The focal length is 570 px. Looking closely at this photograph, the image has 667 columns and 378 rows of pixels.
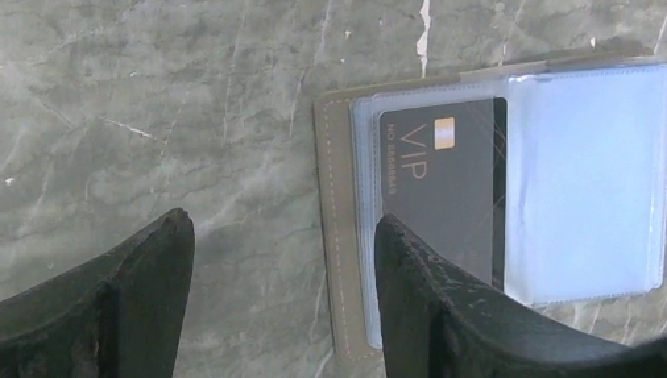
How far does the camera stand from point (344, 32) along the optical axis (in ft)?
0.640

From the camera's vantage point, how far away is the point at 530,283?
0.241 metres

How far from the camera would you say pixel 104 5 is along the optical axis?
0.162 metres

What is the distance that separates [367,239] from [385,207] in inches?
0.53

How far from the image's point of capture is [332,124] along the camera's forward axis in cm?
20.0

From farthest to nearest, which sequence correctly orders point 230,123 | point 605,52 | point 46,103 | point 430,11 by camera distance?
point 605,52, point 430,11, point 230,123, point 46,103

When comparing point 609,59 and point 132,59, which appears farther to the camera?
point 609,59

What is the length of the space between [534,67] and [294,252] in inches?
4.84

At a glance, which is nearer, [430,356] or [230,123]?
[430,356]

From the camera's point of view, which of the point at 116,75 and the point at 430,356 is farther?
the point at 116,75

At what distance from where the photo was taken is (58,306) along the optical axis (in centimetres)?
8.3

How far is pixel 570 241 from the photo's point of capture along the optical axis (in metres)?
0.238

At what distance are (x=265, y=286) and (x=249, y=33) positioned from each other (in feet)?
0.288

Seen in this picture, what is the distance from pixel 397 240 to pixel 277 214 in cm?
8.6

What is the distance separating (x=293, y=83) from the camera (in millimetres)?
191

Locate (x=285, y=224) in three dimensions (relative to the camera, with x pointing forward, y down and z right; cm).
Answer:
(20.1, 1.2, -1.7)

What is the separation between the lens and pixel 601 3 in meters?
0.240

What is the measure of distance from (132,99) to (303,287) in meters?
0.090

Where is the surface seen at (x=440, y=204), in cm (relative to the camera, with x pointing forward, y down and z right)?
(21.2, 0.6, 3.9)

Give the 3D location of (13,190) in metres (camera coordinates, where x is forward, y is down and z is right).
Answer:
(0.162, 0.000, -0.094)

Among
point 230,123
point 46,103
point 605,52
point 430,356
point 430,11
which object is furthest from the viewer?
point 605,52

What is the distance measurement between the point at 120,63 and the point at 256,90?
44 millimetres

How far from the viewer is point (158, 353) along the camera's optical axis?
0.116 m
